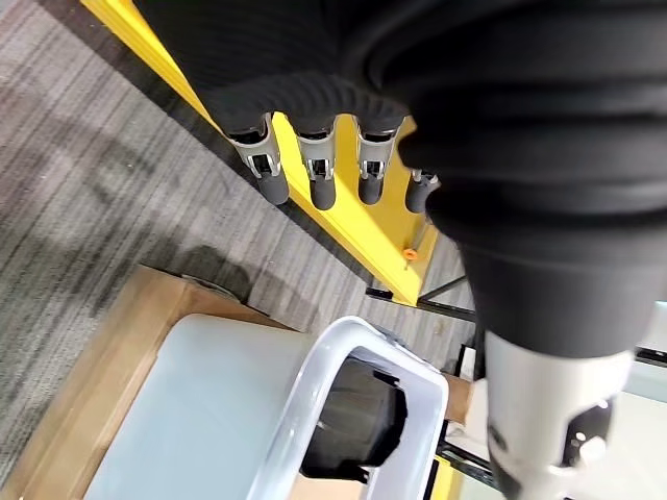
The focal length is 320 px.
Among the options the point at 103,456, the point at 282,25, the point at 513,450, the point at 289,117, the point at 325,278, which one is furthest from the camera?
the point at 325,278

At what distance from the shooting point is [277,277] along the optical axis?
3.051 feet

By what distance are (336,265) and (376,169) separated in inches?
39.42

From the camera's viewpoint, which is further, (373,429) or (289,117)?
(373,429)

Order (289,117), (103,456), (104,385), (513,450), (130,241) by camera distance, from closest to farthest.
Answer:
(513,450)
(289,117)
(103,456)
(104,385)
(130,241)

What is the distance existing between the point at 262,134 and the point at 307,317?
97.8 centimetres

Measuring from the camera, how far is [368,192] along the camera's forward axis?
0.579 feet

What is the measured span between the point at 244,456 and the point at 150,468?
0.538 feet

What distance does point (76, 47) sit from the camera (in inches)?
19.83

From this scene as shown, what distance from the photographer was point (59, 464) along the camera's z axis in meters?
0.458

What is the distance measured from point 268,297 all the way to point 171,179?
1.284 feet

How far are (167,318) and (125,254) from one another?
0.660 feet

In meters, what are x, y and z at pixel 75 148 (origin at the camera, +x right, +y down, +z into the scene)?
(-0.430, -0.195, 0.525)

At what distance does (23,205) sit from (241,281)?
42.8 centimetres

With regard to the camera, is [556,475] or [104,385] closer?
[556,475]

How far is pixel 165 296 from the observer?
0.529 meters

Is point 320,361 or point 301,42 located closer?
point 301,42

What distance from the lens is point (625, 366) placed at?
0.210 feet

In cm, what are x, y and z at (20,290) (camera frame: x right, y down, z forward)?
(-49.2, 3.2, 49.6)

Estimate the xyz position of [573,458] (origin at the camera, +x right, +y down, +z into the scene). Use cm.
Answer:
(5.3, 4.4, 7.5)

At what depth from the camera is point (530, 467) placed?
0.080 metres

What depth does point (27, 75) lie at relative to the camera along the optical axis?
1.519 feet

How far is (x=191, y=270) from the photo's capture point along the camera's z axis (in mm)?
717
